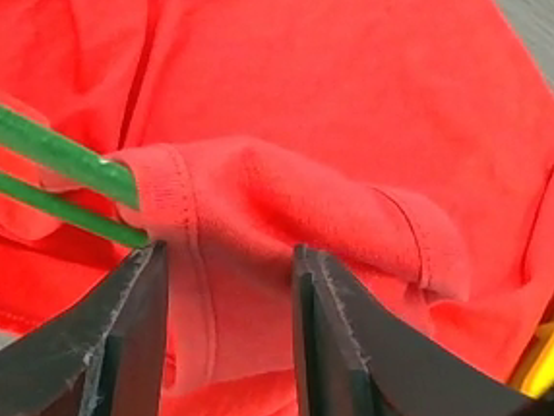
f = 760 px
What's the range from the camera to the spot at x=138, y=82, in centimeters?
Roughly 47.0 centimeters.
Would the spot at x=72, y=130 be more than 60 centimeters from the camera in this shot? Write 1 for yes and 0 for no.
0
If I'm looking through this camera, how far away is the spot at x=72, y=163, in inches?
Estimated at 5.4 inches.
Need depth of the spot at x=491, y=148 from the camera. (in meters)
The depth is 0.512 meters.
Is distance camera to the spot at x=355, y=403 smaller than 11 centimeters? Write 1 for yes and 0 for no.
1
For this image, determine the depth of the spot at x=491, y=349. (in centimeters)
Maybe 44.7 centimeters.
